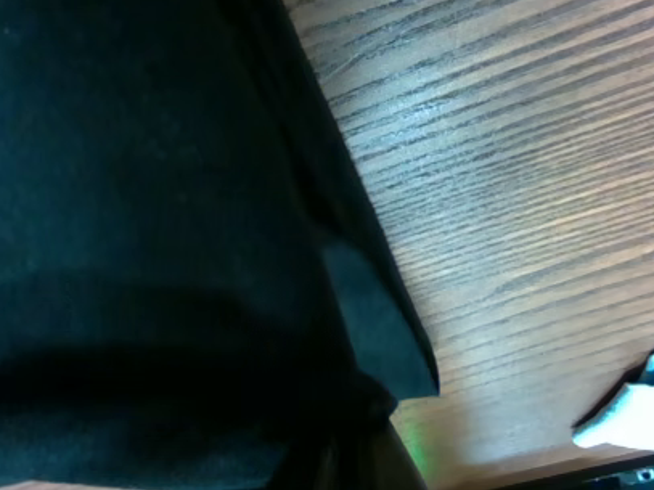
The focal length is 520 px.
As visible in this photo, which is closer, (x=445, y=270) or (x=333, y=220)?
(x=333, y=220)

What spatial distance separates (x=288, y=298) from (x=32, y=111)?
7.4 cm

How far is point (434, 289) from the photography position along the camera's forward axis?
0.16 metres

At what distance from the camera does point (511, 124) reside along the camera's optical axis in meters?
0.12

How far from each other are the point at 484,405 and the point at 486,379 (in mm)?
24

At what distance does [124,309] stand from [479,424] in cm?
17.3

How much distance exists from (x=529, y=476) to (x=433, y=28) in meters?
0.28

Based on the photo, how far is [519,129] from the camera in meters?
0.12

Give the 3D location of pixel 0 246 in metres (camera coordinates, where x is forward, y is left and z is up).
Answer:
(0.125, 0.077, 0.000)

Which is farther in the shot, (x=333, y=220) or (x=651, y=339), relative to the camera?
(x=651, y=339)

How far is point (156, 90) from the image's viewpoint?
0.339ft

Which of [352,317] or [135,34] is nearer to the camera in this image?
[135,34]

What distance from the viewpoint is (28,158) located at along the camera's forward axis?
0.363 feet

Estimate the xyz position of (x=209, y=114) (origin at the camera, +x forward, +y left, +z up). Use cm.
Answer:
(10.8, 2.4, 2.7)

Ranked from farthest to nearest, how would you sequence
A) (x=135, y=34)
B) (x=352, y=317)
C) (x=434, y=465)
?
(x=434, y=465), (x=352, y=317), (x=135, y=34)

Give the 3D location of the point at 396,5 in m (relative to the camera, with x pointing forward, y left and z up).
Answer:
(0.097, -0.013, 0.045)

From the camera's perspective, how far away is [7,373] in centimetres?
15.4

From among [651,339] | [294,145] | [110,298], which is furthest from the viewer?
[651,339]

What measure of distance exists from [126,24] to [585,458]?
30.7 centimetres

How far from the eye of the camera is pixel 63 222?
12.2 centimetres

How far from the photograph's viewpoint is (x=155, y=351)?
152 mm

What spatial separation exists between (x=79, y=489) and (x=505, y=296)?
8.71 inches

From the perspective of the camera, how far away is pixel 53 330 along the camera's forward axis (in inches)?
5.68
